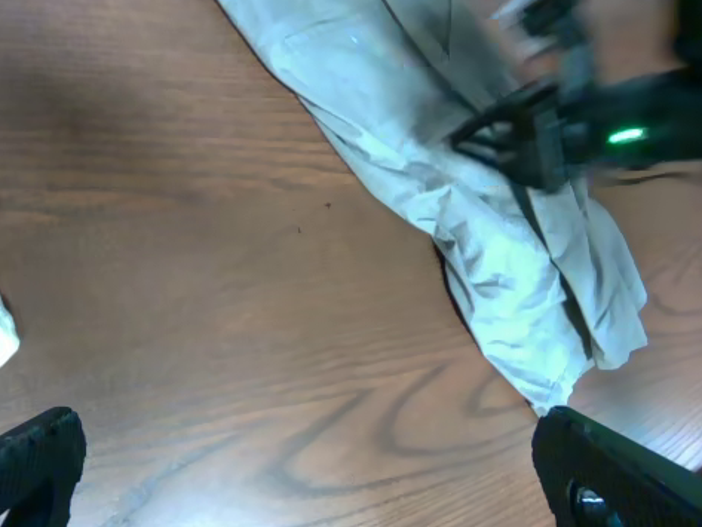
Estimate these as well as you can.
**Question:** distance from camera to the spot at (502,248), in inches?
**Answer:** The z-distance from the camera to the spot at (502,248) is 18.4 inches.

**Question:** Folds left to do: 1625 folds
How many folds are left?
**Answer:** There are 1625 folds left to do.

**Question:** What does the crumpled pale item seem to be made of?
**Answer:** It seems to be made of fabric.

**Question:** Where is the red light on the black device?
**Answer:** The light is green, not red.

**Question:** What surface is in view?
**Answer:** A brown wood-grain surface

